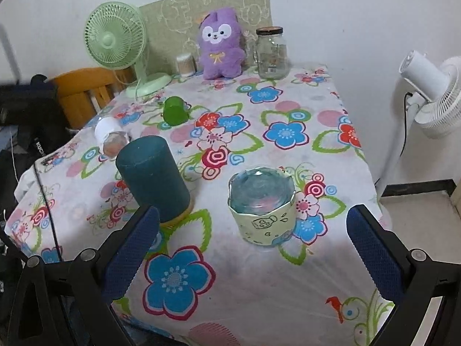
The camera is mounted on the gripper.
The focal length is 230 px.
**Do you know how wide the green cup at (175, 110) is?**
5.4cm, roughly.

